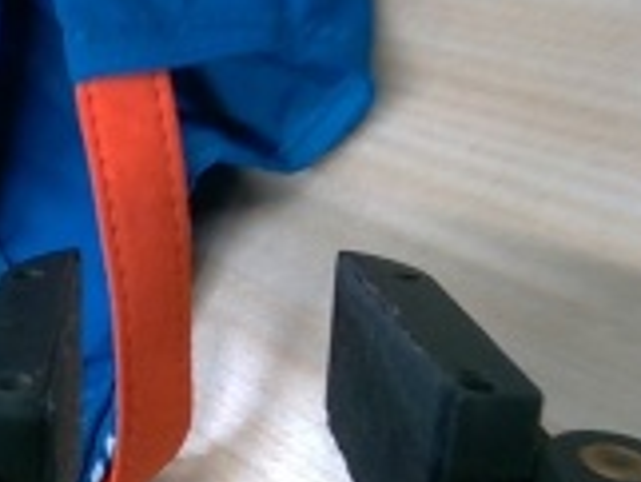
### Tell me how far it is between the point at (x=197, y=284) and the point at (x=185, y=420). Give it in centimeters.
2.7

### Tell me how far it is between the point at (x=145, y=436) and the point at (x=97, y=189). Give it in centimeters.
4.0

### Tell me how far it is between the point at (x=416, y=105) and the point at (x=619, y=296). Give it in centimeters.
4.2

### How far back from the lens is the point at (x=619, y=296) in centimeters?
12.6

